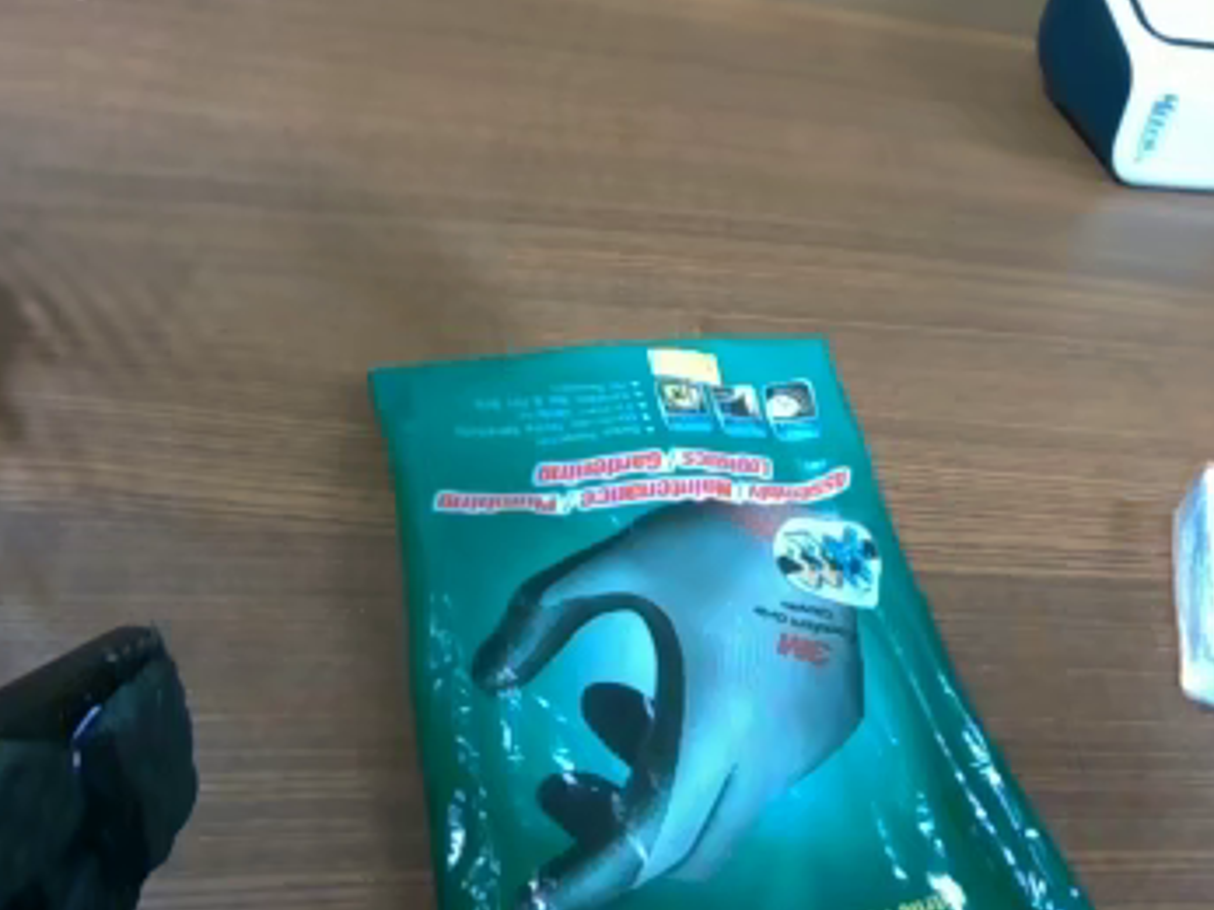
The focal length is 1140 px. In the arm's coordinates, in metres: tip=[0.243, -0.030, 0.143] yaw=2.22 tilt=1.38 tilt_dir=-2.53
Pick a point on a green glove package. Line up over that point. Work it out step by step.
Green glove package: at (704, 743)
Spot straight below the gripper: below the image
Error right in the image ≈ 0.023 m
Error up in the image ≈ 0.080 m
Image right, in the arm's axes = (cos(yaw), sin(yaw)) = (cos(2.22), sin(2.22)) = (-0.605, 0.797)
Image up, in the arm's axes = (-sin(yaw), cos(yaw)) = (-0.797, -0.605)
Move = error right × image right + error up × image up = 0.023 × (-0.605, 0.797) + 0.080 × (-0.797, -0.605) = (-0.078, -0.030) m
New position = tip + move = (0.243, -0.030) + (-0.078, -0.030) = (0.165, -0.060) m
Distance to move = √((-0.078)² + (-0.030)²) = 0.084 m
Already lined up (within 0.02 m)? 0.084 ≥ 0.02, so no
